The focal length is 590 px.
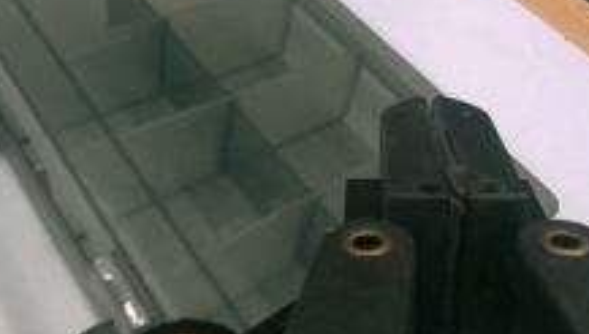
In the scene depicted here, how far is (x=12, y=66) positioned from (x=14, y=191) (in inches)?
1.90

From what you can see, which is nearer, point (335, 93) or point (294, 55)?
point (335, 93)

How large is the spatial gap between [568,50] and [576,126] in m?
0.068

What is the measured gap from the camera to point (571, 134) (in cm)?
28.7

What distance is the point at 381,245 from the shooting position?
72 mm

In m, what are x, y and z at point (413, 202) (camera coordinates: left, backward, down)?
(-0.016, -0.078, 0.005)

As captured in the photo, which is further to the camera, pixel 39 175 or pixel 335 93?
pixel 335 93

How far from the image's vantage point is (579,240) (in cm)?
6.8

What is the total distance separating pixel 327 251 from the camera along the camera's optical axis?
0.071 m

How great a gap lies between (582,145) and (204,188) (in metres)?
0.187

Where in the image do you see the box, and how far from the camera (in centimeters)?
(142, 93), 24.9 centimeters

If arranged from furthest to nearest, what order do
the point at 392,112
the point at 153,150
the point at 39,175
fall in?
the point at 153,150 > the point at 39,175 > the point at 392,112

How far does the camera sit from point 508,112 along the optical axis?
291mm

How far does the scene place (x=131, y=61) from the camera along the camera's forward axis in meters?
0.233

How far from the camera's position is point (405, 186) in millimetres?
80

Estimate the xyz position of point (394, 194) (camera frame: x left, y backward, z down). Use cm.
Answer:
(-1.4, -7.9, 0.4)

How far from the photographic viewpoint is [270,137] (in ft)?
0.657

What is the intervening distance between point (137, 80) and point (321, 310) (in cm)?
19.7
